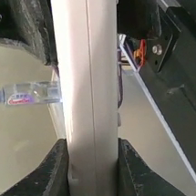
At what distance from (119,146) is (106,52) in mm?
40

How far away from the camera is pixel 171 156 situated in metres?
0.470

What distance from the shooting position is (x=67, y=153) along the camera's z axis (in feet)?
0.382

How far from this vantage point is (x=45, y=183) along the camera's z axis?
92 mm

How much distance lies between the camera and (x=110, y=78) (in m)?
0.103

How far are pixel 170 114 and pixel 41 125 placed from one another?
130.3 centimetres

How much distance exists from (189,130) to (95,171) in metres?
0.333

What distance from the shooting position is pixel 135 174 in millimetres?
98

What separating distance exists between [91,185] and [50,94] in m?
0.772

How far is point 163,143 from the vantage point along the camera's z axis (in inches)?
19.21

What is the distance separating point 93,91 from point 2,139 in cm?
160.7

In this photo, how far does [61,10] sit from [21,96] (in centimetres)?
77.4

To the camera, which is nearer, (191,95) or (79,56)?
(79,56)

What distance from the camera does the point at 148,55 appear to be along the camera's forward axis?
1.639ft

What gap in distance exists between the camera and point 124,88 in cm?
59.4

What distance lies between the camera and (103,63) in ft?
0.330

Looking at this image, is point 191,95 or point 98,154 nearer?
point 98,154

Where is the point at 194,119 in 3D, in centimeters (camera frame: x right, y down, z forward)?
(11.3, 2.5, 41.7)

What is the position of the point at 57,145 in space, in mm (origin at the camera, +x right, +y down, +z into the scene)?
(-14, 17, 127)

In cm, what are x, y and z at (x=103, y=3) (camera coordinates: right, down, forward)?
(0.1, -2.5, 9.4)
